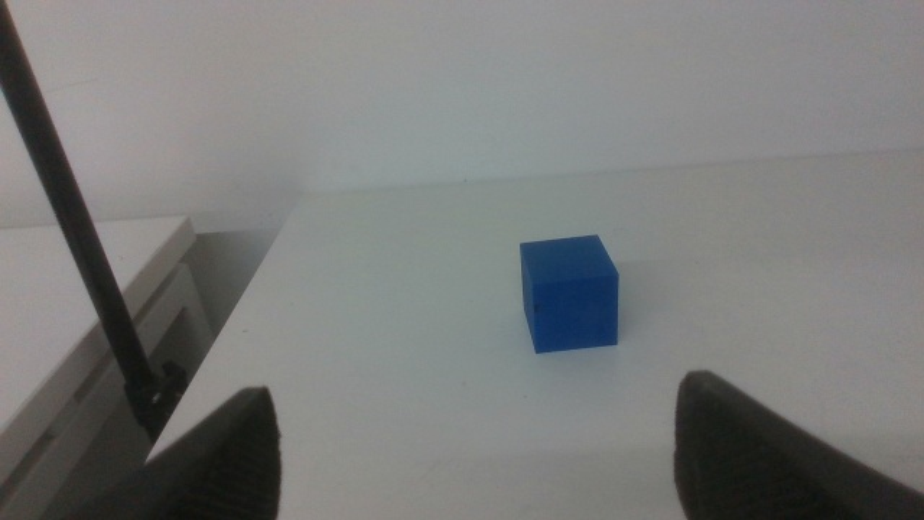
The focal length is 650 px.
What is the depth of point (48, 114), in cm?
40.6
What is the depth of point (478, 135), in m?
0.623
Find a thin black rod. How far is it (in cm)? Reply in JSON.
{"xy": [71, 217], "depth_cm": 43.6}
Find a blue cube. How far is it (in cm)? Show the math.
Location: (571, 295)
Edge pixels: (565, 238), (577, 349)
Span in pixels = √((577 − 565)² + (349 − 238)²) = 112 px
Actual span ≈ 6.9 cm
Distance from the camera = focal length × actual span / span in pixels = 650 × 6.9 / 112 = 40.0 cm
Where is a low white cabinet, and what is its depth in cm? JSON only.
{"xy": [87, 304], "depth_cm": 51.3}
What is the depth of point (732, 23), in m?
0.560
